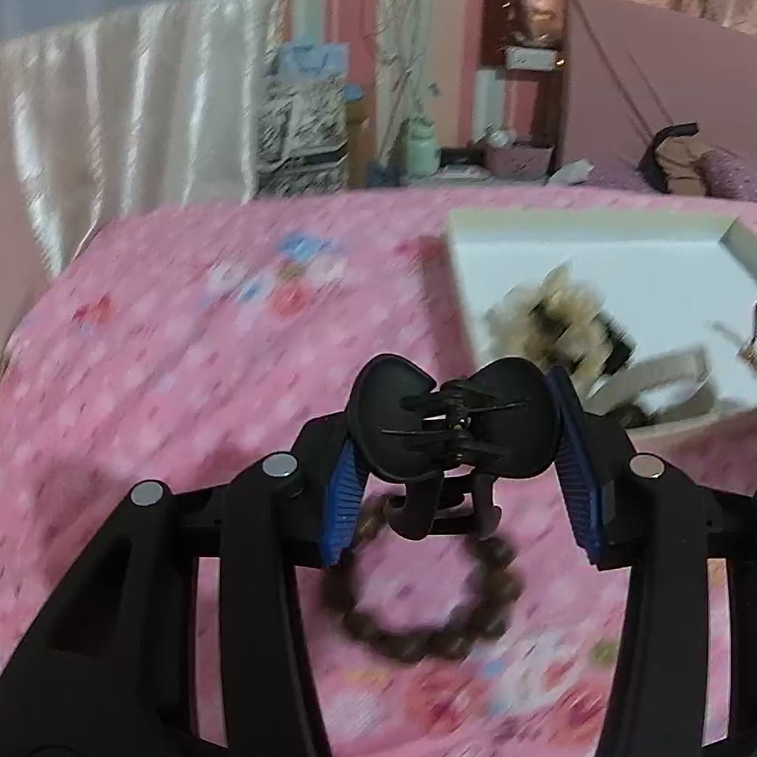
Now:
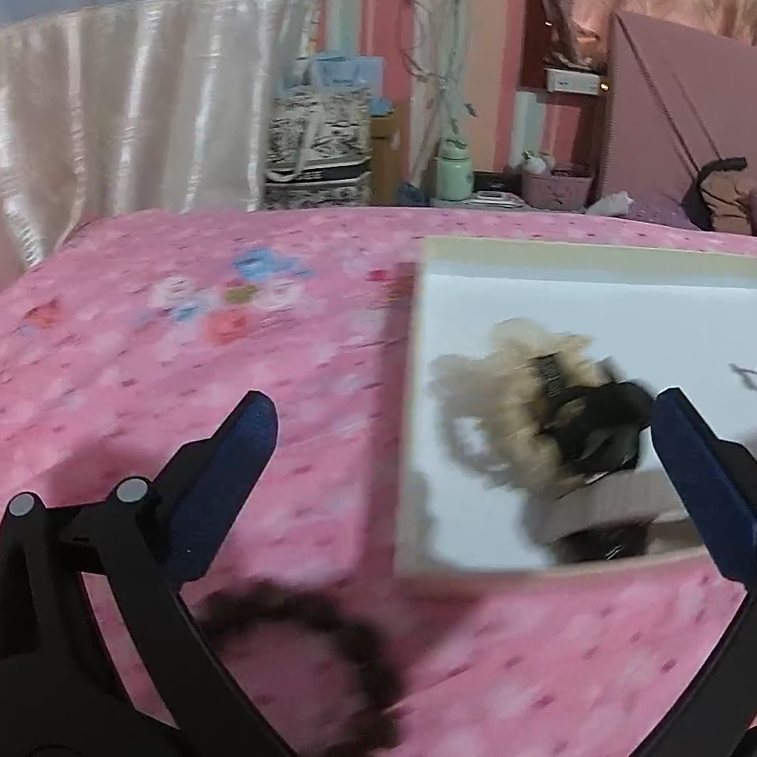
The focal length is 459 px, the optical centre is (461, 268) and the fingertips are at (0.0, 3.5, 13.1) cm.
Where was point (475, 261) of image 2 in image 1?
[487, 231]
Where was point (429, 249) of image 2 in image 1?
[451, 223]
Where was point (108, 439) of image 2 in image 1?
[209, 411]
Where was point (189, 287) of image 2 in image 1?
[240, 270]
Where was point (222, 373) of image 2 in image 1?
[299, 339]
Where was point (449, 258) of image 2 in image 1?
[467, 229]
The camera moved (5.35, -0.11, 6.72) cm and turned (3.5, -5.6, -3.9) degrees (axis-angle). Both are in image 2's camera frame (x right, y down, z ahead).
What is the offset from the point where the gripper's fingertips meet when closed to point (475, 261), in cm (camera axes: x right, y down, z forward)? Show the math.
In image 1: (487, 231)
Lens distortion: small
Corrected for the turn = (487, 231) rotated by (-3.5, 5.6, 3.9) degrees = (534, 262)
Parallax in x = 534 - 475 = 59 px
Pixels from centre = 534 - 461 = 73 px
Depth = (focal length · move right - pixels from centre · move ahead) / parallax = (459 · 5.35 - 73 · 6.72) / 59 = (2455.65 - 490.56) / 59 = 1965.09 / 59 = 33.3 cm
Right of the camera = (x - centre x) · depth / focal length = (475 - 461) · 33.3 / 459 = 1.0 cm
Down from the camera = (y - centre y) · depth / focal length = (261 - 268) · 33.3 / 459 = -0.5 cm
Offset = (right, down, depth) - fingertips = (1.0, -0.5, 33.3) - (0.0, 3.5, 13.1) = (1.0, -4.0, 20.2) cm
Between the fingers? no
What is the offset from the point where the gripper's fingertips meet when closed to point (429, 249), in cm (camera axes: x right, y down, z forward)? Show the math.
In image 1: (451, 223)
Lens distortion: small
Corrected for the turn = (451, 223) rotated by (-3.5, 5.6, 3.9) degrees = (498, 252)
Parallax in x = 498 - 429 = 69 px
Pixels from centre = 498 - 461 = 37 px
Depth = (focal length · move right - pixels from centre · move ahead) / parallax = (459 · 5.35 - 37 · 6.72) / 69 = (2455.65 - 248.64) / 69 = 2207.01 / 69 = 32.0 cm
Right of the camera = (x - centre x) · depth / focal length = (429 - 461) · 32.0 / 459 = -2.2 cm
Down from the camera = (y - centre y) · depth / focal length = (249 - 268) · 32.0 / 459 = -1.3 cm
Offset = (right, down, depth) - fingertips = (-2.2, -1.3, 32.0) - (0.0, 3.5, 13.1) = (-2.2, -4.8, 18.9) cm
Between the fingers? no
